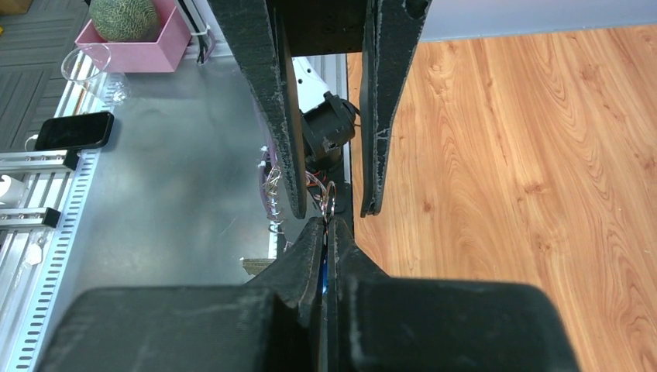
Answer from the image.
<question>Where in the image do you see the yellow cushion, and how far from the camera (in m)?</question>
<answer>I can't tell, because I don't see any yellow cushion.</answer>
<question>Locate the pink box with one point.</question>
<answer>[143, 58]</answer>
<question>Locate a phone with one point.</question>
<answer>[73, 130]</answer>
